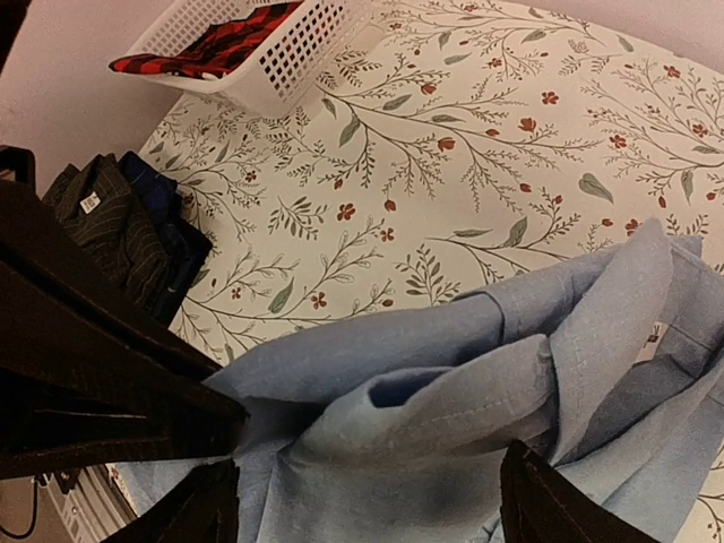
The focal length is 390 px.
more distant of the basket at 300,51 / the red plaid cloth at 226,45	the red plaid cloth
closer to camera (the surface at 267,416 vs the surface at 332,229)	the surface at 267,416
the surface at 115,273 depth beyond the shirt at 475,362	22.8 cm
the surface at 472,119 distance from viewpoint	31.5 cm
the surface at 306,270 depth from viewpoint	32.1 cm
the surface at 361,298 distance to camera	29.5 cm
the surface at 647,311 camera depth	8.8 cm
